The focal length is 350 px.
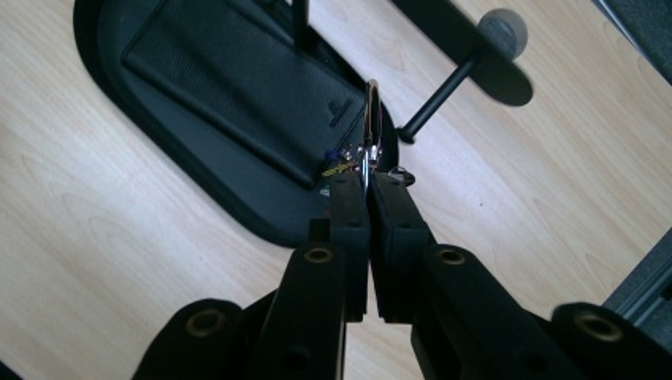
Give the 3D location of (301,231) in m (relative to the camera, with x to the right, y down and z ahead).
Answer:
(-0.030, 0.038, 0.307)

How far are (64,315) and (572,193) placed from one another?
47.5 cm

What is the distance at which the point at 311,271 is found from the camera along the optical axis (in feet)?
0.224

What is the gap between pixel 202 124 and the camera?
29.8cm

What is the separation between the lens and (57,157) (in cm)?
29.1

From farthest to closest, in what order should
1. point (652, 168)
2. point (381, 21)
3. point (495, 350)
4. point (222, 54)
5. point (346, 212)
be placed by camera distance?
point (652, 168) > point (381, 21) > point (222, 54) > point (346, 212) > point (495, 350)

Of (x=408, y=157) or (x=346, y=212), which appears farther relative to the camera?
(x=408, y=157)

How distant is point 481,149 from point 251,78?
0.708ft

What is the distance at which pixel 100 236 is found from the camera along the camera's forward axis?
29.6 centimetres

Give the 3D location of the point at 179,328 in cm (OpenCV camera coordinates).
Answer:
(-2.5, 2.2, 5.5)

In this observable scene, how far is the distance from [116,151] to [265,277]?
0.555 feet

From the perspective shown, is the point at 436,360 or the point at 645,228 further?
the point at 645,228

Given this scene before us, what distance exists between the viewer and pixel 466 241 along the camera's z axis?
32.1cm

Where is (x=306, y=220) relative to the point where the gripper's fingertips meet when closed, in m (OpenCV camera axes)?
(-0.034, 0.021, 0.194)

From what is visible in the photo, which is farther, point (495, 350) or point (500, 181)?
point (500, 181)

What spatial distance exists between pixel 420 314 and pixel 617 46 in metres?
0.392

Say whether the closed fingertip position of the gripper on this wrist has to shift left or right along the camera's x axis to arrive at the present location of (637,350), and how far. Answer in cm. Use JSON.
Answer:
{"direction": "right", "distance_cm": 3.7}

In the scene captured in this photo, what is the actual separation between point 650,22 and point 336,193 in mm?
1382

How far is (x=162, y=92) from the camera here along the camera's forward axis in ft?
0.925

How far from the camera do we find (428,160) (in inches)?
12.43

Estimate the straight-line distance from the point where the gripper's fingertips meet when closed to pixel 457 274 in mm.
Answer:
49

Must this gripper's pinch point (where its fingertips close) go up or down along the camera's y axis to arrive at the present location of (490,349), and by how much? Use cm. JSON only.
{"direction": "down", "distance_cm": 1.6}

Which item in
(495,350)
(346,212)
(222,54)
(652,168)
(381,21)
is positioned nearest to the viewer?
(495,350)

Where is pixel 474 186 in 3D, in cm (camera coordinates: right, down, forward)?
(12.9, -0.3, 32.0)

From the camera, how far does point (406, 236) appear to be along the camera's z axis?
0.078 metres

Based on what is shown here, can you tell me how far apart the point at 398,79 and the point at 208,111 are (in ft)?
0.552

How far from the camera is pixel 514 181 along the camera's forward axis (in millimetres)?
323
